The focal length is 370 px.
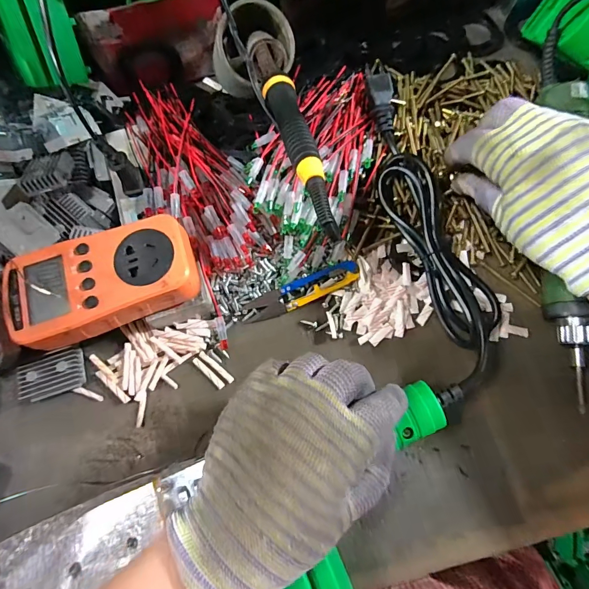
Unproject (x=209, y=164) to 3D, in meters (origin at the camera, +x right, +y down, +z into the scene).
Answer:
(-0.069, -0.106, 0.304)

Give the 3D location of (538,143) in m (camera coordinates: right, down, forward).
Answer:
(0.141, -0.087, 0.217)

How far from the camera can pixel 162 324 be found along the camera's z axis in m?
0.29

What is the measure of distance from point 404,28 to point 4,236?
41.5 centimetres

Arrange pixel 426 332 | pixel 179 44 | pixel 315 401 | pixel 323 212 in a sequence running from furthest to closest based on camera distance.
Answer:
1. pixel 179 44
2. pixel 426 332
3. pixel 323 212
4. pixel 315 401

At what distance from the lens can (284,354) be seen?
304 mm

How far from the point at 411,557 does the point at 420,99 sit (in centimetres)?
36.5

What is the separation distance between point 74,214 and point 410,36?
14.52 inches

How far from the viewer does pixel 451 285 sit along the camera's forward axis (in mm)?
285

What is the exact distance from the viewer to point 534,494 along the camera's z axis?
26.4 centimetres

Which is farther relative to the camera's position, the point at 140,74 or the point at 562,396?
the point at 140,74

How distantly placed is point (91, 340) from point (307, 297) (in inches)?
7.20

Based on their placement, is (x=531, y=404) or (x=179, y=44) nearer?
(x=531, y=404)

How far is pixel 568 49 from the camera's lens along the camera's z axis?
29.7cm

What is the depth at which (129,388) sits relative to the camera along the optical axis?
0.967 ft

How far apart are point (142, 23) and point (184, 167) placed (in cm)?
14.5

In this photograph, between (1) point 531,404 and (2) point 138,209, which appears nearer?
(1) point 531,404

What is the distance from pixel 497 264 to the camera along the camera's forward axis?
319 millimetres

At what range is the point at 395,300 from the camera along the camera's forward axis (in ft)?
1.00

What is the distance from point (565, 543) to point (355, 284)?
0.80 m

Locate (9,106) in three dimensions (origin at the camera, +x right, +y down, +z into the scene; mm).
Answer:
(-268, -177, 353)

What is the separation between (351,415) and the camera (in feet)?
0.62

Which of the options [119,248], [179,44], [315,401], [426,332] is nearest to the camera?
[315,401]
